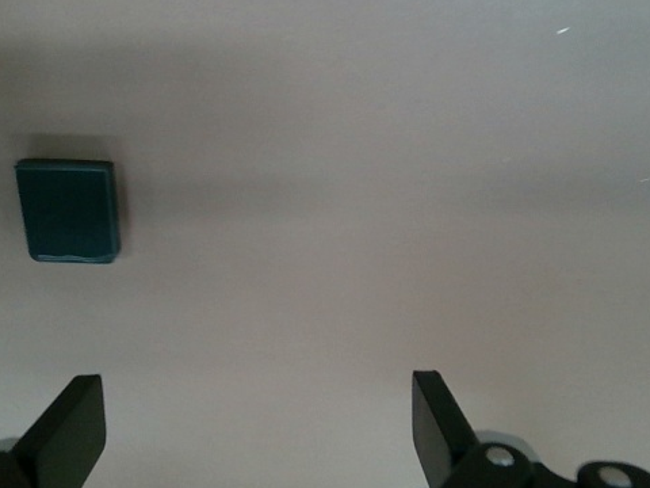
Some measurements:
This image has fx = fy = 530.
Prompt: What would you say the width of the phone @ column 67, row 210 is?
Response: about 0.073 m

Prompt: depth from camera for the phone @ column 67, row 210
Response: about 0.400 m

